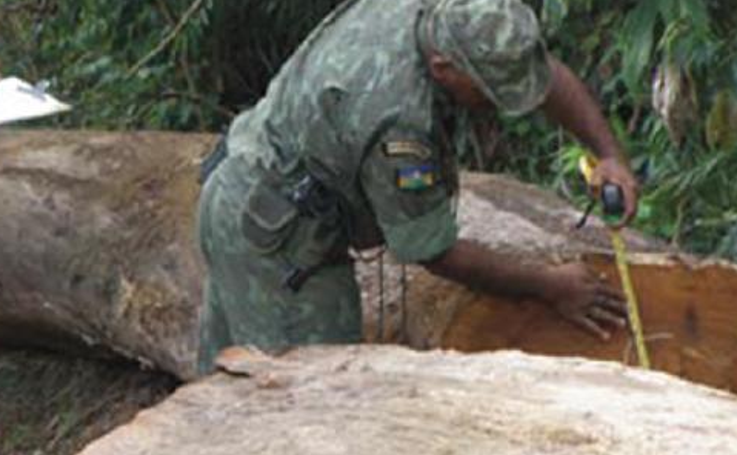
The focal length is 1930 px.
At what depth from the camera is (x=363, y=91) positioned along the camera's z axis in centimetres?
407

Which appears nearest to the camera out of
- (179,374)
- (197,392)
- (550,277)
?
(197,392)

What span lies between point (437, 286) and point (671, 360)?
1.89 feet

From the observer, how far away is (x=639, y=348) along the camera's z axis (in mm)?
4263

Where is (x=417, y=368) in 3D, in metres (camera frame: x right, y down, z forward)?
(0.09, 0.26, 3.62)

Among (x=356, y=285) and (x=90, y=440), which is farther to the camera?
(x=90, y=440)

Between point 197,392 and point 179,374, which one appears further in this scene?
point 179,374

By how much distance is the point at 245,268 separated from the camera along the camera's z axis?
14.2ft

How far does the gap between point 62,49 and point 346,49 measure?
13.9ft

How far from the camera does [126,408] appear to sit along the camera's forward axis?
18.8 ft

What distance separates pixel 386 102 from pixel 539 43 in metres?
0.34

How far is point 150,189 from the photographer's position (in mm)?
5545

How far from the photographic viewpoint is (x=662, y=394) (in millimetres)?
3435

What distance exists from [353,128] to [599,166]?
2.18 feet

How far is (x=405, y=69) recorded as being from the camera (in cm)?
407

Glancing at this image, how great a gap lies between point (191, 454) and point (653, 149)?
3.60 meters

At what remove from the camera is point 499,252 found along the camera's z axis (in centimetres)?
427

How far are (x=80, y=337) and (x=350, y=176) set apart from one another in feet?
5.85

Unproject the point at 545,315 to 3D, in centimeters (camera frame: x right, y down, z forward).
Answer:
(40, 20, 439)

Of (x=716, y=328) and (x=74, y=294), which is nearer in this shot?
(x=716, y=328)

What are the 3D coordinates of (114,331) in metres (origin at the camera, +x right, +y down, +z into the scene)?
(-0.71, 0.29, 5.44)

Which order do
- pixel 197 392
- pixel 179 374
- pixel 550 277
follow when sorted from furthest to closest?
pixel 179 374 → pixel 550 277 → pixel 197 392

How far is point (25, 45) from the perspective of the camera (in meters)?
8.43
